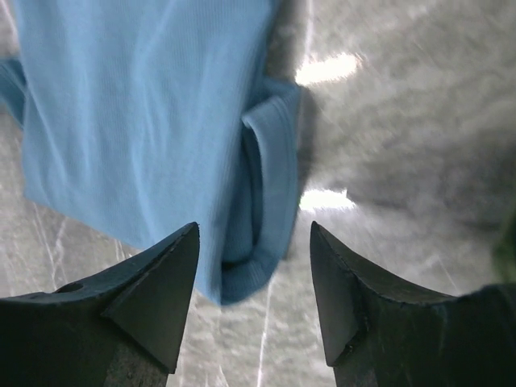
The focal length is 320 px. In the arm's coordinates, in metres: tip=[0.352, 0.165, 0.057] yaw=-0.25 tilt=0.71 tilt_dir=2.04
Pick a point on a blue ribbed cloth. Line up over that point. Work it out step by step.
Blue ribbed cloth: pixel (151, 114)
Spot straight below the gripper: (287, 204)
Gap right in the picture ≈ -0.093 m
Gap up in the picture ≈ 0.045 m
Picture right, in the arm's axes = (cos(yaw), sin(yaw)) = (cos(-0.25), sin(-0.25)) = (0.969, -0.247)
Picture up, in the arm's axes = (-sin(yaw), cos(yaw)) = (0.247, 0.969)
Move = gap right · picture right + gap up · picture up = -0.093 · (0.969, -0.247) + 0.045 · (0.247, 0.969) = (-0.079, 0.067) m
New position = tip + move = (0.352, 0.165) + (-0.079, 0.067) = (0.273, 0.232) m
Distance to move = √((-0.079)² + 0.067²) = 0.104 m
Lined up already (within 0.02 m)? 0.104 ≥ 0.02, so no
